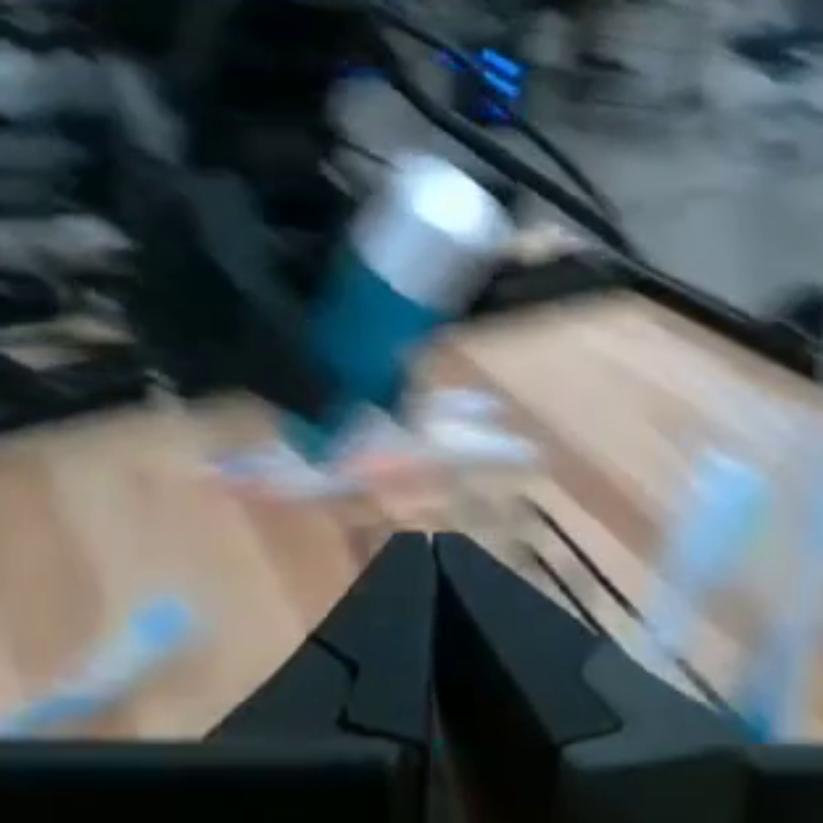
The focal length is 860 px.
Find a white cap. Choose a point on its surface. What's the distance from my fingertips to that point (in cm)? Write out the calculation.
Where the fingertips would meet: at (430, 565), depth: about 10.9 cm
White cap: at (433, 228), depth: about 18.0 cm
Ahead = object depth - fingertip depth = 18.0 - 10.9 = 7.1 cm
Right of the fingertips: about 0.8 cm
Down from the fingertips: about -5.9 cm
Total distance = sqrt(ahead^2 + right^2 + down^2) = sqrt(7.1^2 + 0.8^2 + (-5.9)^2) = 9.3 cm
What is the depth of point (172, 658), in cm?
40.6
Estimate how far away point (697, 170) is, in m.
4.01
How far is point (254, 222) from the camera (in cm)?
23.7
